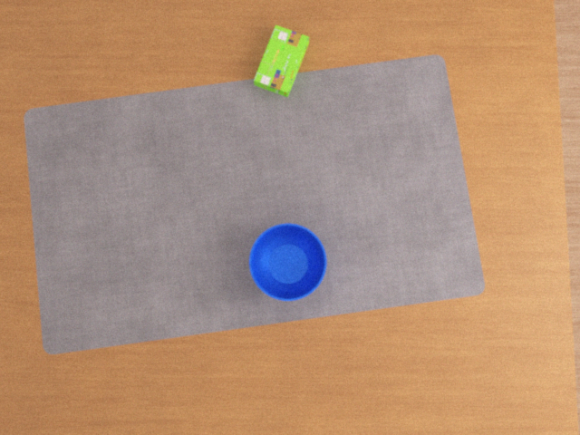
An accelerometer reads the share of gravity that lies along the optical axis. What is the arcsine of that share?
about 82 degrees
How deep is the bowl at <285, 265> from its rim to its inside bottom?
about 5 cm
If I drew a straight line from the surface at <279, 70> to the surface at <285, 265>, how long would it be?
about 28 cm
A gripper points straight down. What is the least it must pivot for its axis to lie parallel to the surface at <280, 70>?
about 90 degrees
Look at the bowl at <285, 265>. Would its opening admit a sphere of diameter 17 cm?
no
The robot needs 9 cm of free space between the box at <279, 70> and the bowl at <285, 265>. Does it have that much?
yes
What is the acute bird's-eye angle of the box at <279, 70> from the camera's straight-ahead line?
about 22 degrees
